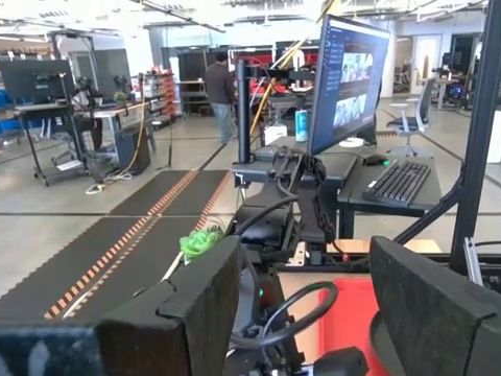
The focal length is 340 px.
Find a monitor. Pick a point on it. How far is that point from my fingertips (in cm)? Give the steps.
Where the fingertips would meet: at (307, 252), depth ≈ 11.0 cm
Monitor: at (354, 42), depth ≈ 116.8 cm
Ahead = object depth − fingertip depth = 116.8 − 11.0 = 105.8 cm
Right of the fingertips ≈ 26.2 cm
Down from the fingertips ≈ -54.0 cm
Total distance = √(ahead² + right² + down²) = √(105.8² + 26.2² + (-54.0)²) = 121.6 cm
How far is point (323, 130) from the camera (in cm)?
120.0
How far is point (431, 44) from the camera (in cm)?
546.2
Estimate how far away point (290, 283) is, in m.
0.862
